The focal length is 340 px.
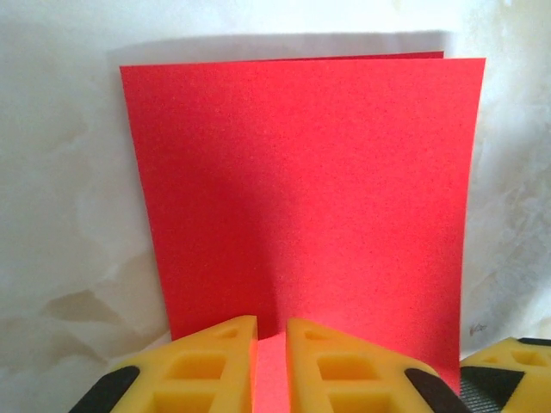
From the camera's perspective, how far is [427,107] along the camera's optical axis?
0.10 metres

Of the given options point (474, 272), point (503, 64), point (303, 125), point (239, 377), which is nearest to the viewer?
point (239, 377)

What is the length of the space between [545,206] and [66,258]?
0.672 feet

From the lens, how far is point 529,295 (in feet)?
0.62

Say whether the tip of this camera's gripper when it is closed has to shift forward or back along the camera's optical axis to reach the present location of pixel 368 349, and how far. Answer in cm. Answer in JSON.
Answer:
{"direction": "back", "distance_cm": 2.2}

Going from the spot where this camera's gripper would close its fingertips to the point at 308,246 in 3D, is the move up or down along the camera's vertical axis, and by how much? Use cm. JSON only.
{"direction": "up", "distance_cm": 2.4}

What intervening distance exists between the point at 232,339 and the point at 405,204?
0.215ft

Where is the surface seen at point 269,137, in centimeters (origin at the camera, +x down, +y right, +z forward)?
(-1.7, 0.0, 8.1)

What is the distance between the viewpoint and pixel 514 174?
0.14 metres

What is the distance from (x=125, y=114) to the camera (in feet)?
0.22

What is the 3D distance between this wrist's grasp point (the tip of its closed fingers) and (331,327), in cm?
2.2

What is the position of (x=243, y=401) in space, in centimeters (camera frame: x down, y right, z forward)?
(3.6, -0.5, 6.3)

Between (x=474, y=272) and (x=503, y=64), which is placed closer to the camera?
(x=503, y=64)

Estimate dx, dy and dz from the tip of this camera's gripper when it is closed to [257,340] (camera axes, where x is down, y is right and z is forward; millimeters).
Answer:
(3, -4, 2)

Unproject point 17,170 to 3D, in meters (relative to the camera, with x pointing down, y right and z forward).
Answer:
(-0.007, -0.047, 0.062)

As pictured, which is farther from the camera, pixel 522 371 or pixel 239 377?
pixel 522 371

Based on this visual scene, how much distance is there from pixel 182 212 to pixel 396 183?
0.06m

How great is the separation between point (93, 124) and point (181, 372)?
5.4cm

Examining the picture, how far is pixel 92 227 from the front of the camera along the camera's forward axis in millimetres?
71

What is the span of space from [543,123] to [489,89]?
0.05 meters

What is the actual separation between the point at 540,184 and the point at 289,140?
5.68 inches

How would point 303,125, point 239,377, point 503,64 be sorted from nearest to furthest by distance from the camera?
1. point 239,377
2. point 303,125
3. point 503,64

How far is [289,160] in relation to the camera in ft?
0.28

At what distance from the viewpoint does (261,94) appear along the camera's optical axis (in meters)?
0.08

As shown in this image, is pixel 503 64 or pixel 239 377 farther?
pixel 503 64

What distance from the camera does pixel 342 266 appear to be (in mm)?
101

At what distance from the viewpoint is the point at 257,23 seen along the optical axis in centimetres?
7.6
